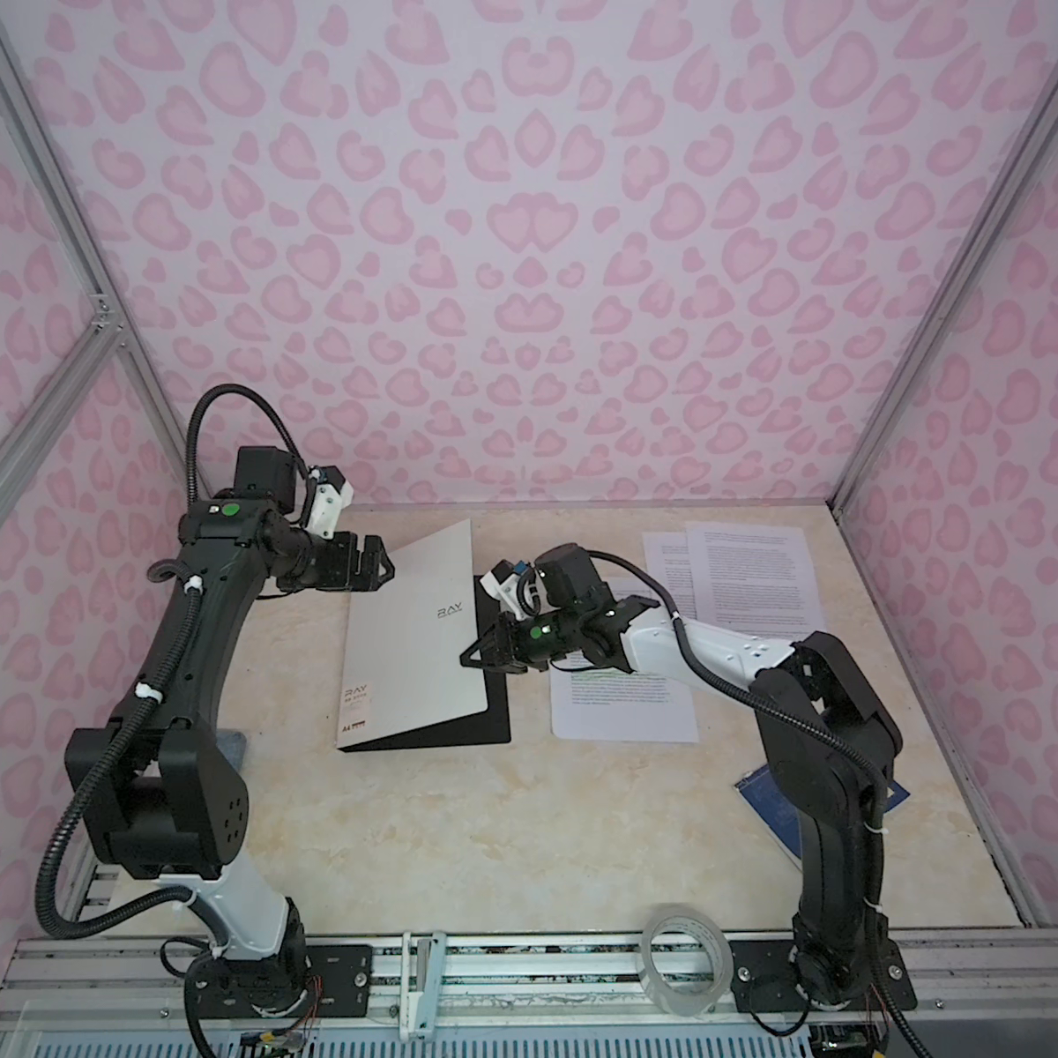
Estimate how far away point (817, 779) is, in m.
0.519
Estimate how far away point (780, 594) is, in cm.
110.7
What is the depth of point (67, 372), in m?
0.837
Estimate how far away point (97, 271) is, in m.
0.883
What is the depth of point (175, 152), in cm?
81.2
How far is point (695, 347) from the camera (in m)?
1.022
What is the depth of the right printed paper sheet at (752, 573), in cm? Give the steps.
Real size ~ 21.7 cm
Opposite edges: (688, 573), (815, 573)
Size in pixels = 815 - 688 = 127 px
Focal length ~ 660 px
Distance from the camera = focal length * real size / size in pixels = 660 * 21.7 / 127 = 112.8 cm
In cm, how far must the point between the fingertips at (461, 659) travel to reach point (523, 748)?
16.5
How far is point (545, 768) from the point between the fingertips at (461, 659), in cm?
19.7
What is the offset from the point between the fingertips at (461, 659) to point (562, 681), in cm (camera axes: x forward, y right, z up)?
11.9, 14.9, -5.1
